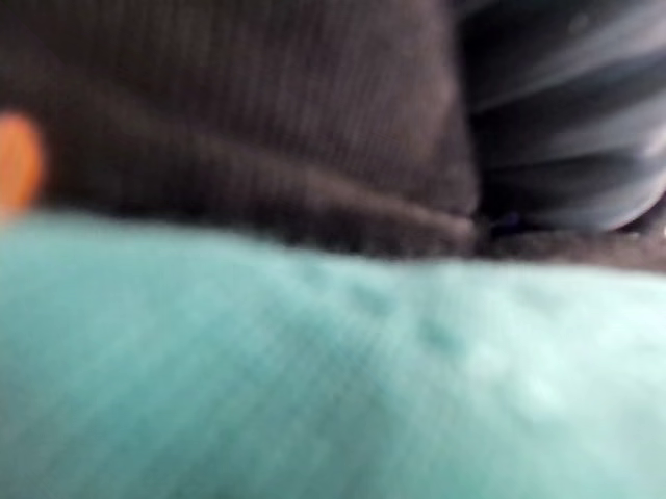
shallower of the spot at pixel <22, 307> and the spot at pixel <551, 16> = spot at pixel <22, 307>
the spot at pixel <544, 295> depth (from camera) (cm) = 6
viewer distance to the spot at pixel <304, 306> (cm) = 4
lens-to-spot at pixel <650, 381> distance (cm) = 7
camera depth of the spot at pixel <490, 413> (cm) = 4
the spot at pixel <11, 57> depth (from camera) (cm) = 7
